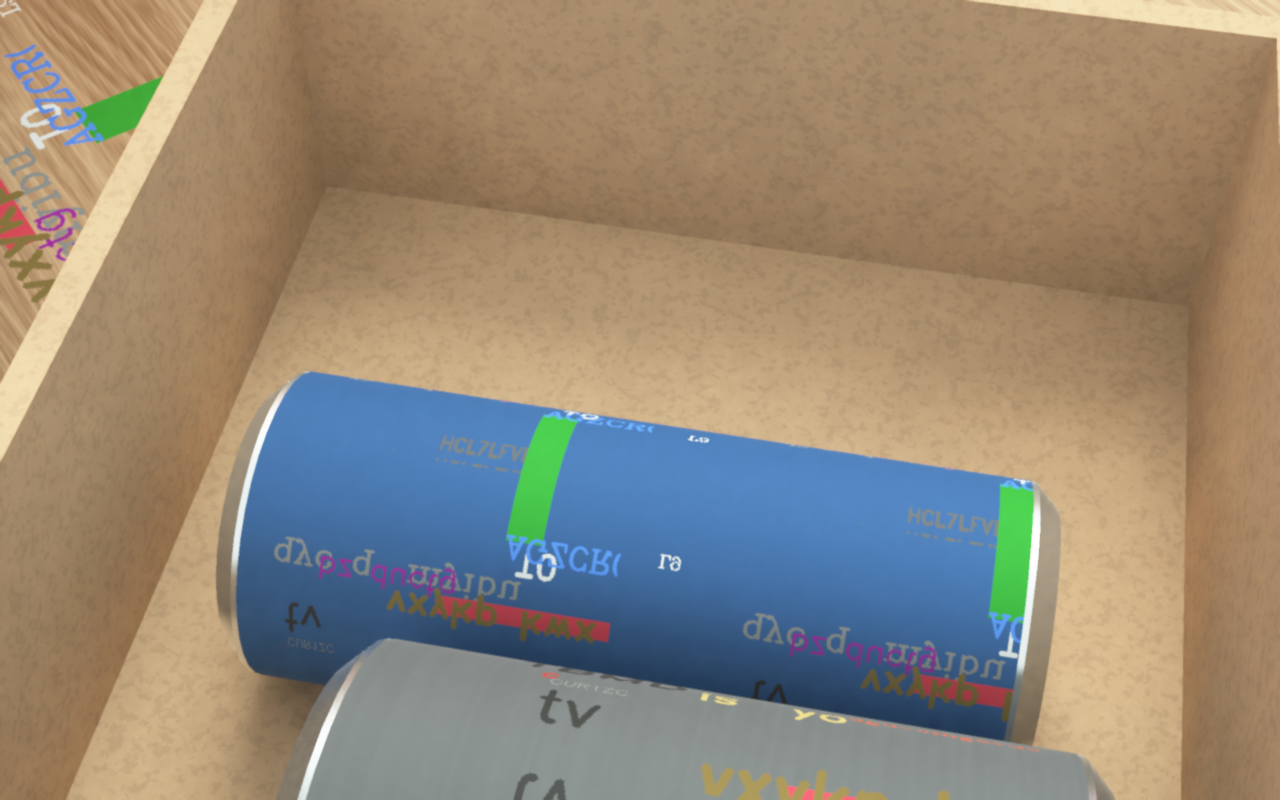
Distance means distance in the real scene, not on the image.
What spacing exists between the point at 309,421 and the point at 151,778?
2.80 inches

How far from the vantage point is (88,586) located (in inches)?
12.81

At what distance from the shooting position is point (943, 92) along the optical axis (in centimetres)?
37.2

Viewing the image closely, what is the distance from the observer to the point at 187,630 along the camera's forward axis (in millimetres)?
351

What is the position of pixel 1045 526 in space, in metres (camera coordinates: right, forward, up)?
(0.064, 0.303, -0.020)

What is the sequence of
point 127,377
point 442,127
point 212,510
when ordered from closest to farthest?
point 127,377, point 212,510, point 442,127

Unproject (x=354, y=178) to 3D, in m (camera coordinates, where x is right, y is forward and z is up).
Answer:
(-0.063, 0.422, 0.049)

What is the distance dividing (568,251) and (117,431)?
119 millimetres

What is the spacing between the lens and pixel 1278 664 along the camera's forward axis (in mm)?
272

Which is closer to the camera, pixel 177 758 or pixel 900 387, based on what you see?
pixel 177 758

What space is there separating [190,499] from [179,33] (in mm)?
145

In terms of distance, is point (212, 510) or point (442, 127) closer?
point (212, 510)

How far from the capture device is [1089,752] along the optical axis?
1.101ft

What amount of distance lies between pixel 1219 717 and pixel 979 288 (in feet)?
0.411

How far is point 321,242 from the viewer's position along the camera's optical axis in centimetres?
41.4

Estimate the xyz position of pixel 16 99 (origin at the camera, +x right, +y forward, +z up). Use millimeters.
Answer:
(-146, 448, 70)

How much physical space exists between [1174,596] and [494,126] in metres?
0.166

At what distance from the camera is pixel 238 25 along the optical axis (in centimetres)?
35.6

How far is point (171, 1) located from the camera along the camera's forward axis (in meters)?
0.471

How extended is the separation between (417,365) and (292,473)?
0.282 ft

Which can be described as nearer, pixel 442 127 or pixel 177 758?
pixel 177 758

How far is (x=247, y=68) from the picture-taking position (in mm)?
364

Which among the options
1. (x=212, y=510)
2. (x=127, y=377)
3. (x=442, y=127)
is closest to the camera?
(x=127, y=377)
